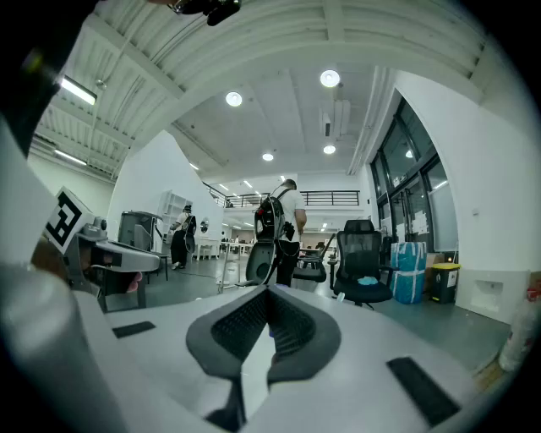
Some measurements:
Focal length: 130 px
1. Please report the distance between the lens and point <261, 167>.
Roughly 651 centimeters
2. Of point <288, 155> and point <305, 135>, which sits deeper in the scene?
Point <288, 155>
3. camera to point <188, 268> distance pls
Roughly 259 centimeters
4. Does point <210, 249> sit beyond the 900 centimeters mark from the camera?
No
